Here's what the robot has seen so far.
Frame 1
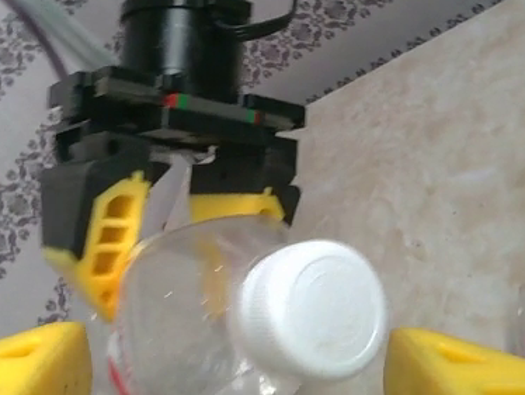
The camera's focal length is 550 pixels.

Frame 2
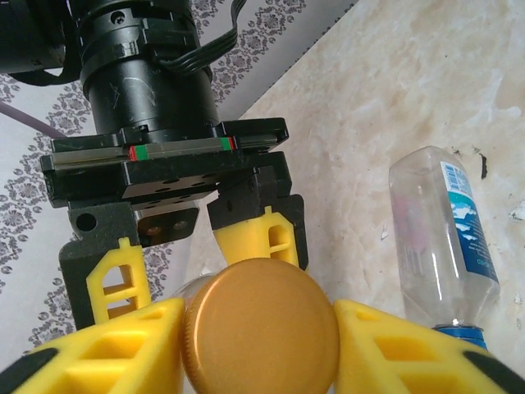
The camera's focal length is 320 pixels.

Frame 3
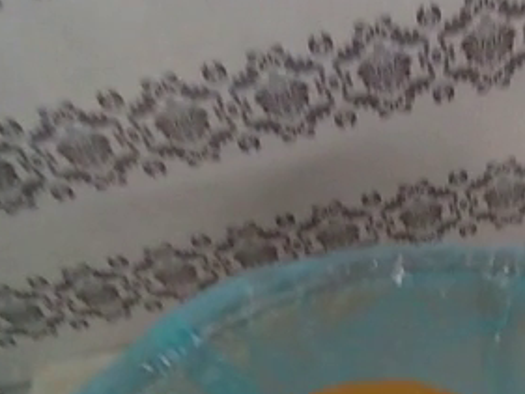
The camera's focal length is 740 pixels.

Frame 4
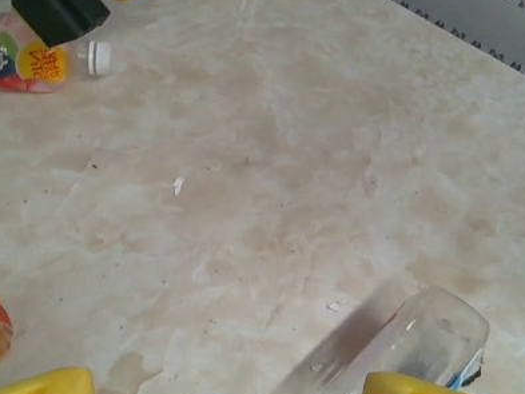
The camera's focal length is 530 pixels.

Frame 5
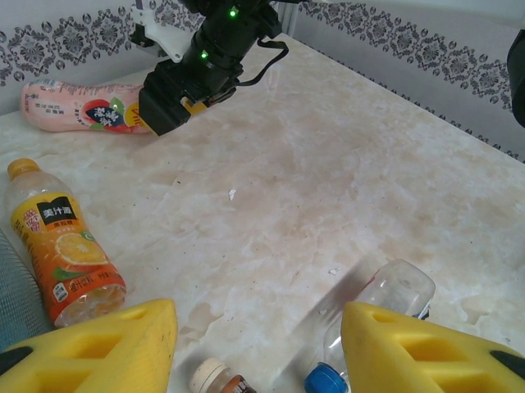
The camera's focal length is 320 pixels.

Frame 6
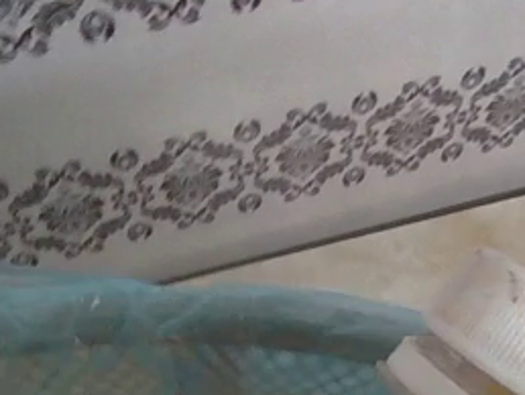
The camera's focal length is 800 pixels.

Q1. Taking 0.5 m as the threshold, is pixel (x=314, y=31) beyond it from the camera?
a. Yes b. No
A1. b

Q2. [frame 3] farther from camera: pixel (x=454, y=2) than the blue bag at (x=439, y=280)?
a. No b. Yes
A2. b

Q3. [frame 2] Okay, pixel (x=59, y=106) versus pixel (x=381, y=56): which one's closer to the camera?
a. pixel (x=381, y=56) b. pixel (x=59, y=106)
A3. a

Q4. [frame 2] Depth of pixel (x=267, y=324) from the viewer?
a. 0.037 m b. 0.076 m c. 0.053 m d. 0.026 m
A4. b

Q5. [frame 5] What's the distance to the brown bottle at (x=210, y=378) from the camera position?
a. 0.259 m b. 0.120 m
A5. a

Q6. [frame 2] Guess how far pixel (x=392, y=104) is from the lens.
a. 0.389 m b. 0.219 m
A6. a

